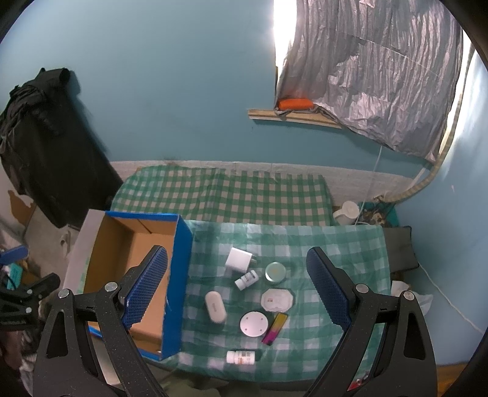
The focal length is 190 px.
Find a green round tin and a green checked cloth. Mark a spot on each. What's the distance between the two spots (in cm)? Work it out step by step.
Green round tin: pixel (275, 271), depth ≈ 34.9 cm
Green checked cloth: pixel (335, 244), depth ≈ 42.0 cm
Difference across the image ≈ 17.7 cm
Depth difference = 42.0 - 34.9 = 7.1 cm
Total distance = sqrt(difference across the image^2 + depth difference^2) = sqrt(17.7^2 + 7.1^2) = 19.1 cm
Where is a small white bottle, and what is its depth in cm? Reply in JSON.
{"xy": [246, 279], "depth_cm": 37.2}
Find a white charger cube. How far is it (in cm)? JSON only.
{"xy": [238, 260], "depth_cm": 39.9}
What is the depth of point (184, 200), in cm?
95.0
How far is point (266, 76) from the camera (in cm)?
59.6
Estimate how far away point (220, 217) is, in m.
0.859
